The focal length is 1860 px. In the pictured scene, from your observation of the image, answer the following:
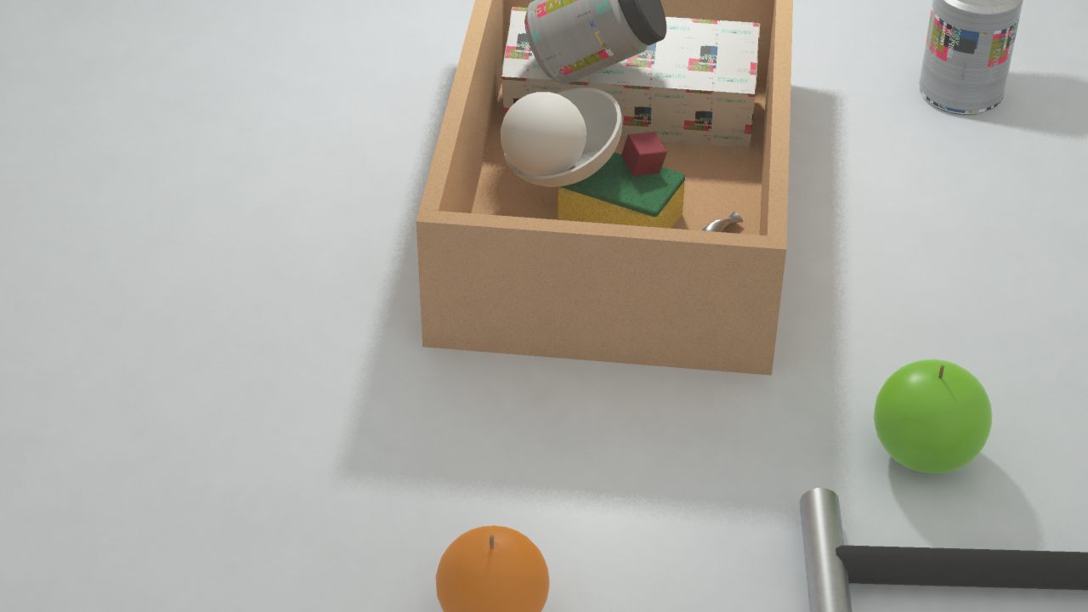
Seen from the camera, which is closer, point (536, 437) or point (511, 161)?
point (536, 437)

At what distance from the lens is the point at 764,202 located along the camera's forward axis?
1422 millimetres

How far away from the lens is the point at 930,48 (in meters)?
1.60

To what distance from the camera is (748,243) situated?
1.29 metres

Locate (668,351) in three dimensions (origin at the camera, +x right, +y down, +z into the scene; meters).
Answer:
(0.091, 0.033, 1.365)

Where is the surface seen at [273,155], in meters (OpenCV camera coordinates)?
(-0.228, -0.126, 1.569)

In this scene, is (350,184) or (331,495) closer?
(331,495)

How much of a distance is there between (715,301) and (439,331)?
0.21 m

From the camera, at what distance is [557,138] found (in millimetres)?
1417

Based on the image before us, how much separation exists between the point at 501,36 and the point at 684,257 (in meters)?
0.40

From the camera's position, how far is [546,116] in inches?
55.80

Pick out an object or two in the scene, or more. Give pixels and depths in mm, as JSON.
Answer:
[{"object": "ball", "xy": [543, 134], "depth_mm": 1415}]

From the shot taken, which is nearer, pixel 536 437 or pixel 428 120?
pixel 536 437

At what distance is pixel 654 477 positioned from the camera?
1.29 meters

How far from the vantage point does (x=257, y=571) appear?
1225 mm

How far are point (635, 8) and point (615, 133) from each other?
0.10 m

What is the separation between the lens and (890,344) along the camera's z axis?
1.40 meters

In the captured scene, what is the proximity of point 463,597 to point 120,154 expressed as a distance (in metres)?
0.61
